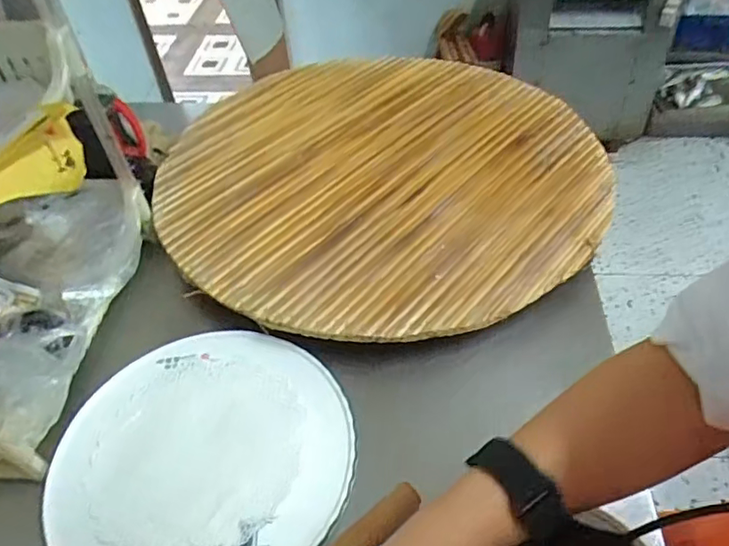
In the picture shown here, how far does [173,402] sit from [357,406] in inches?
7.39

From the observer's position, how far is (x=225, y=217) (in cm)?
73.1

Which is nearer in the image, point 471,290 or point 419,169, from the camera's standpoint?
point 471,290

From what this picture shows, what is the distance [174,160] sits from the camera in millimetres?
840

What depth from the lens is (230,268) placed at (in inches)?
25.70

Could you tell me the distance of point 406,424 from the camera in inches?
23.30

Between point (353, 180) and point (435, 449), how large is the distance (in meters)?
0.372

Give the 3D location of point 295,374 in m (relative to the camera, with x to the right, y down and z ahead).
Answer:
(-0.072, 0.106, 0.582)

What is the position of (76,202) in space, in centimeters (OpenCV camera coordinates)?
(-34.9, -8.6, 69.1)

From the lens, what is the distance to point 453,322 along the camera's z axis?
57.3 centimetres

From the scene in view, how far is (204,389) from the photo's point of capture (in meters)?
0.579

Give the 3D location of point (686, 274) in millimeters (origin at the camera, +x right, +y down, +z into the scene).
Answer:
(1157, 5, 1944)

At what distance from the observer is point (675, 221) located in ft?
7.121

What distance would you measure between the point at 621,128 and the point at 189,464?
2.600 m

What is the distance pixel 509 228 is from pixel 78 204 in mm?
525

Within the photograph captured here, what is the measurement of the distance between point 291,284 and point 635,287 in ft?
5.251

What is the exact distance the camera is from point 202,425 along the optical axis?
1.816 ft

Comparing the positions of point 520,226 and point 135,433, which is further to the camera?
point 520,226

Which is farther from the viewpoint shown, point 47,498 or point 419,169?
point 419,169

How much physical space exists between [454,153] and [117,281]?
469mm

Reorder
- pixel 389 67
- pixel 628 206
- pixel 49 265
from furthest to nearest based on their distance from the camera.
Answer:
pixel 628 206 → pixel 389 67 → pixel 49 265

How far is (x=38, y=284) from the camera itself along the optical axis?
0.651 meters

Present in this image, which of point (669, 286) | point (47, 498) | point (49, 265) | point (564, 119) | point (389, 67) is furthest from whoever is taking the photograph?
point (669, 286)
